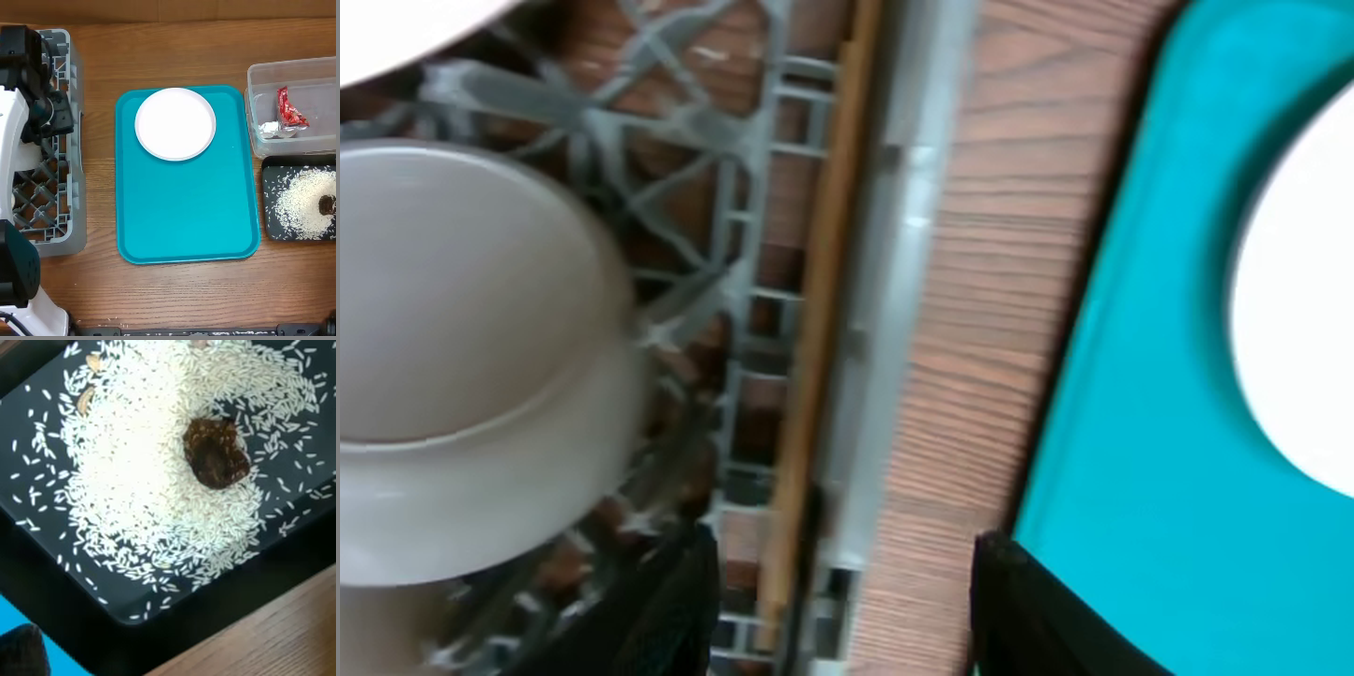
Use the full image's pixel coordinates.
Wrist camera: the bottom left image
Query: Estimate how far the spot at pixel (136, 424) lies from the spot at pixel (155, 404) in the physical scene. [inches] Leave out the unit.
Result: 0.6
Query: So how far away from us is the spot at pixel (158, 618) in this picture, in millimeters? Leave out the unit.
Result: 323
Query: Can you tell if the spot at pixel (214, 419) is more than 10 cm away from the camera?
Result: yes
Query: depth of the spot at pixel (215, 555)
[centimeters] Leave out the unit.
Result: 29.8
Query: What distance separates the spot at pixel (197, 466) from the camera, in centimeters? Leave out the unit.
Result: 25.3
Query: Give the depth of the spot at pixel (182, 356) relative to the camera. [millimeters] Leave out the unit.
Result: 247
